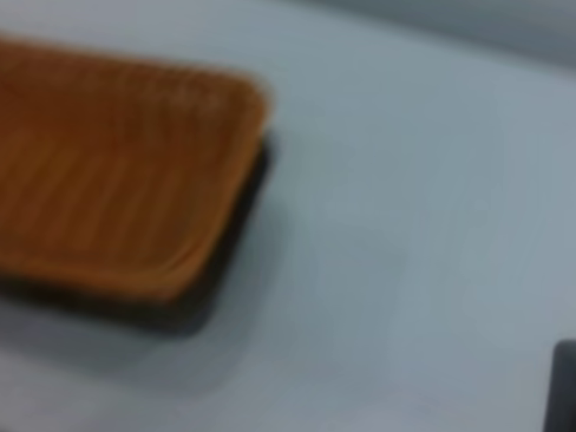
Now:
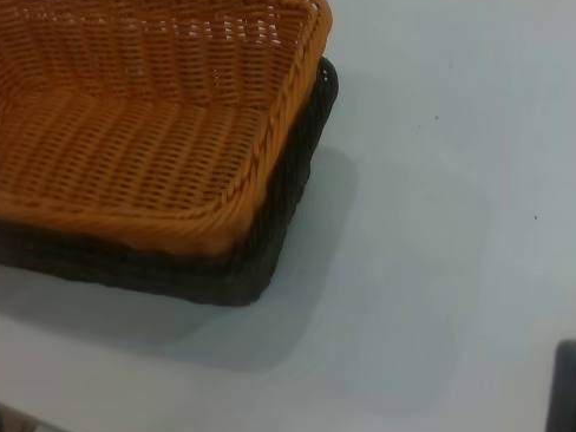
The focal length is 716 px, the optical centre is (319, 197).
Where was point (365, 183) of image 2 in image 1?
[291, 233]
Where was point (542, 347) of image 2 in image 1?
[428, 379]
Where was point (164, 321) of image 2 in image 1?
[115, 352]
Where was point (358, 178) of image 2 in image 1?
[285, 229]
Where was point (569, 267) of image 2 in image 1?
[454, 311]
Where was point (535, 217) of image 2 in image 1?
[429, 268]
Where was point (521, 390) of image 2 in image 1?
[409, 414]
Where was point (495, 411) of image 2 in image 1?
[388, 431]
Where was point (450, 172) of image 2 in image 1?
[363, 226]
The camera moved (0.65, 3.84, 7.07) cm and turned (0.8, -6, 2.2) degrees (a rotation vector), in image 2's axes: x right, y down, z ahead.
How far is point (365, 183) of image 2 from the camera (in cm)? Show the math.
In image 1: (291, 233)
Lens distortion: small
With the camera's turn undone = (291, 233) rotated by (-0.8, 6, -2.2) degrees = (368, 243)
Disparity in y = 243 − 183 = 60 px
Pixels from centre = 243 − 197 = 46 px
Depth = (focal length × move down − pixels from centre × move ahead) / disparity = (716 × 3.84 − 46 × 7.07) / 60 = (2749.44 − 325.22) / 60 = 2424.22 / 60 = 40.4 cm
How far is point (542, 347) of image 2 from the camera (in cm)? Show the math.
In image 1: (428, 379)
Lens distortion: small
With the camera's turn undone = (428, 379) rotated by (-0.8, 6, -2.2) degrees = (514, 388)
Disparity in y = 388 − 347 = 41 px
Pixels from centre = 388 − 197 = 191 px
Depth = (focal length × move down − pixels from centre × move ahead) / disparity = (716 × 3.84 − 191 × 7.07) / 41 = (2749.44 − 1350.37) / 41 = 1399.07 / 41 = 34.1 cm
